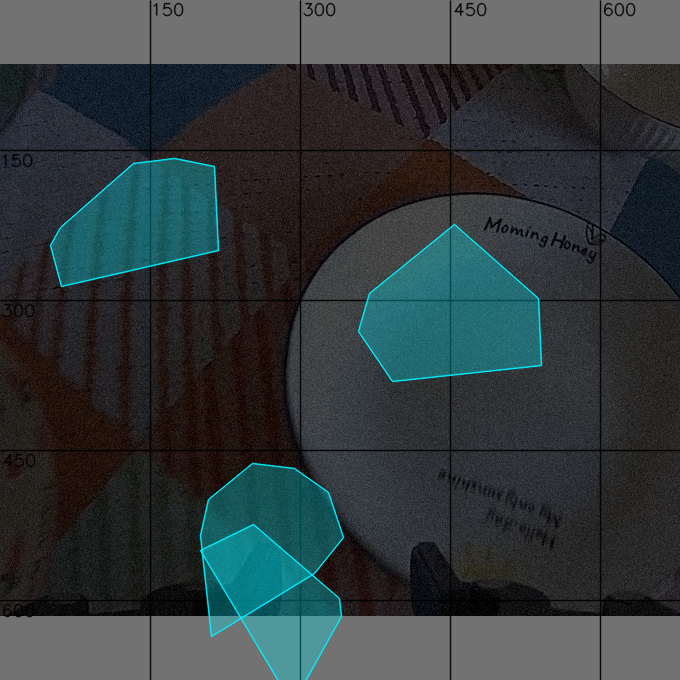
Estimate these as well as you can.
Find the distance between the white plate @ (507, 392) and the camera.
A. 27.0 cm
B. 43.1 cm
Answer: A
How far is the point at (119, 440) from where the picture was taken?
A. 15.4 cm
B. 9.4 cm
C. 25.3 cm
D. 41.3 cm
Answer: C
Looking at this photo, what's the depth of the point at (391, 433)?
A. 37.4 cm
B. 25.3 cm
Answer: B
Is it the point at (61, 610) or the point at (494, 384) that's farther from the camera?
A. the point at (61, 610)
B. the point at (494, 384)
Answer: B
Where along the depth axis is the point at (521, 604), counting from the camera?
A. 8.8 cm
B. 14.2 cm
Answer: A
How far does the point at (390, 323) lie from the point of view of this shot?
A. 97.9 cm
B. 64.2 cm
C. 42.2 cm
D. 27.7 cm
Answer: D
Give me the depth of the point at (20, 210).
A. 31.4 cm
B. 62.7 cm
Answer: A
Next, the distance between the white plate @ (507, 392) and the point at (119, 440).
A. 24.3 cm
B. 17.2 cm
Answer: B
